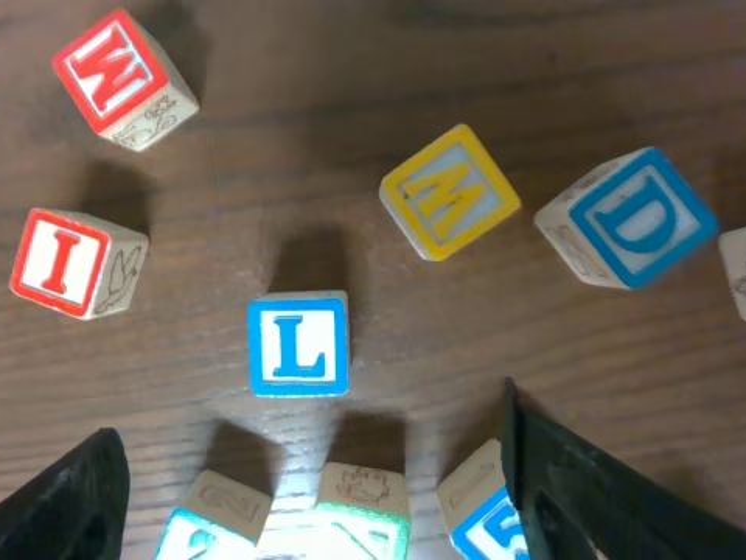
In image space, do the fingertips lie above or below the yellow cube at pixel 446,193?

The fingertips appear below the yellow cube at pixel 446,193 in the image.

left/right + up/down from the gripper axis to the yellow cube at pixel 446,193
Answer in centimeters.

The in-plane displacement from the gripper axis to the yellow cube at pixel 446,193 amounts to 4.2 cm to the right and 3.2 cm up.

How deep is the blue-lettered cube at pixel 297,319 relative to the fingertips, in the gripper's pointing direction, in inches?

2.5 in ahead.

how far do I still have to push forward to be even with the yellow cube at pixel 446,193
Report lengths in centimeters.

7.2 cm ahead.

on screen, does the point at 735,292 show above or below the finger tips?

The point at 735,292 appears above the finger tips in the picture.

